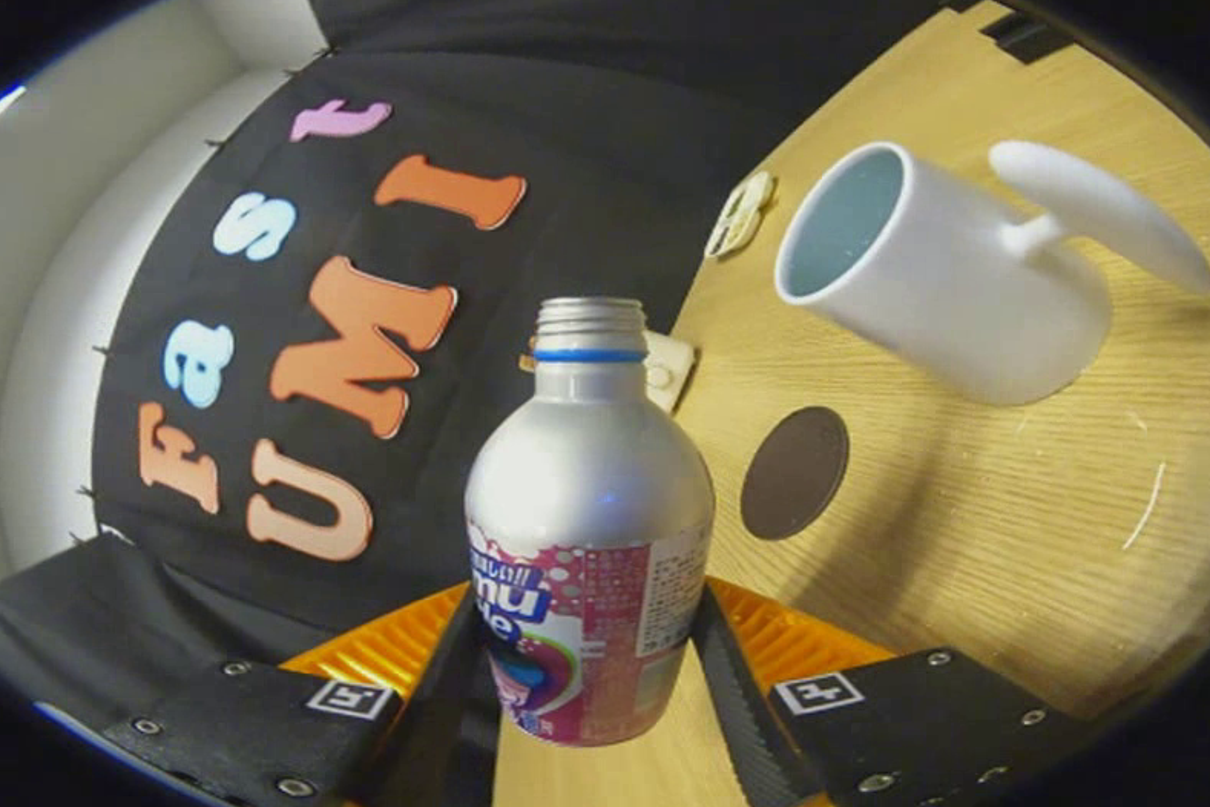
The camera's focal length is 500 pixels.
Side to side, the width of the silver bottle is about 5.7 cm.
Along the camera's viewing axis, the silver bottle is 10.0 cm out.
